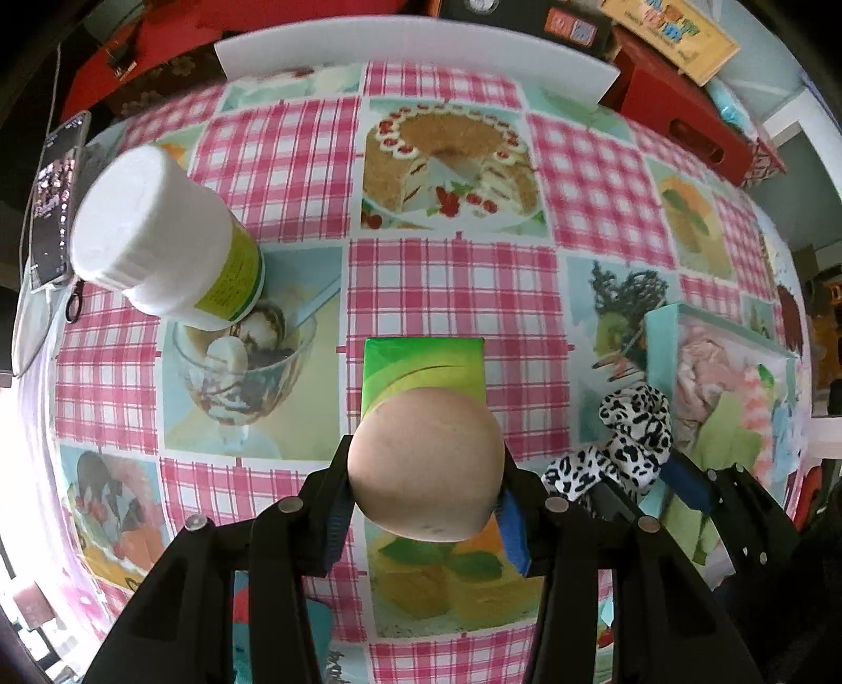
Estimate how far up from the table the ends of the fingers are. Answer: 0.029m.
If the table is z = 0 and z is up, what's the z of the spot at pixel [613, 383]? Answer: 0.000m.
